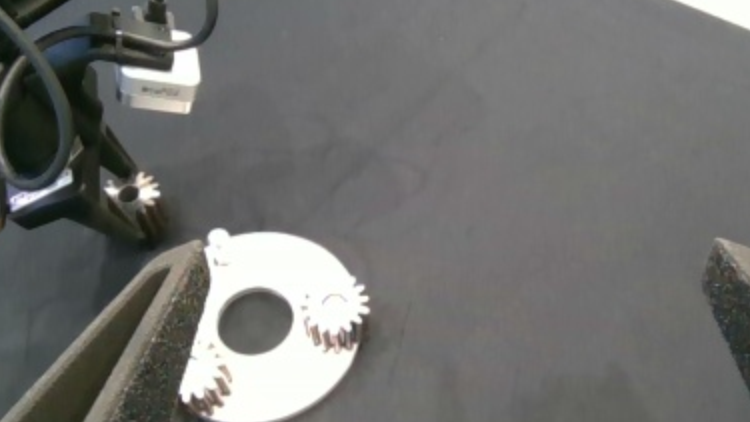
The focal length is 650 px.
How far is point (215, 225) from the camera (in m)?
0.47
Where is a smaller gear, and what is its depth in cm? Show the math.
Position in the image: (209, 379)
Edges: (197, 412), (217, 351)
Span in the image = √((217 - 197)² + (412 - 351)²) = 64 px
True span ≈ 3.8 cm
Depth = focal length × true span / span in the image = 650 × 3.8 / 64 = 38.6 cm
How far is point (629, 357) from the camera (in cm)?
42.1
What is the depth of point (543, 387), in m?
0.41
